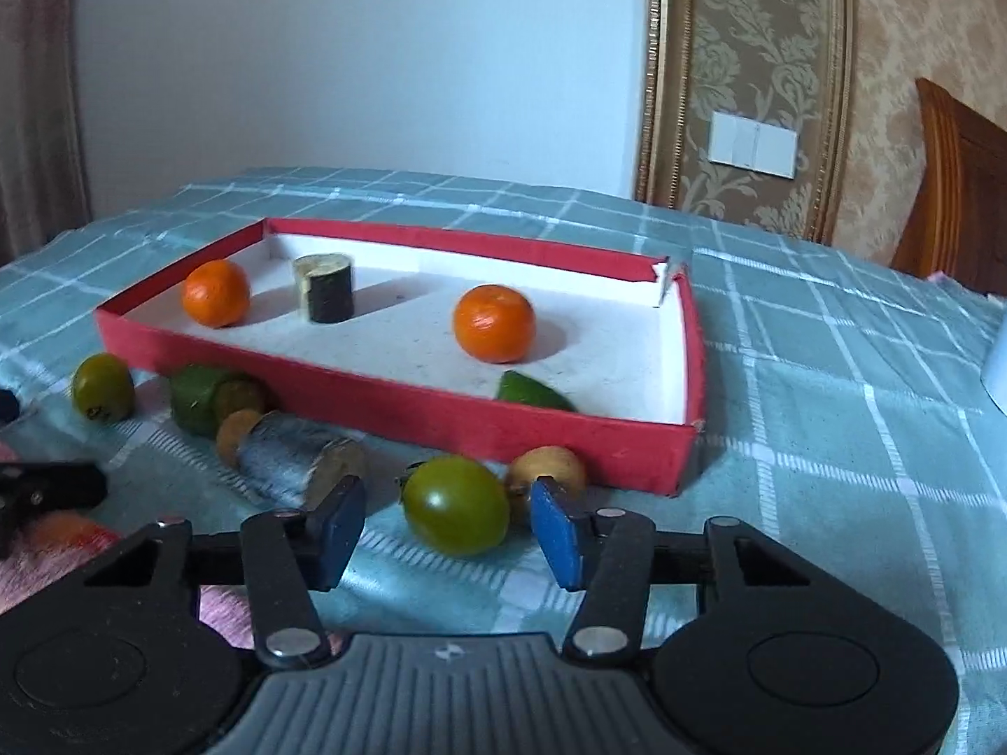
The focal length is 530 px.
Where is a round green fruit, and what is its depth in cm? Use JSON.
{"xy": [458, 510], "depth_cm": 15.2}
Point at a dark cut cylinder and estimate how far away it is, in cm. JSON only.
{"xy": [322, 273], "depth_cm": 29.0}
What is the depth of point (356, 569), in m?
0.161
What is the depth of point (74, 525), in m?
0.145
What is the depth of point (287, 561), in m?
0.076
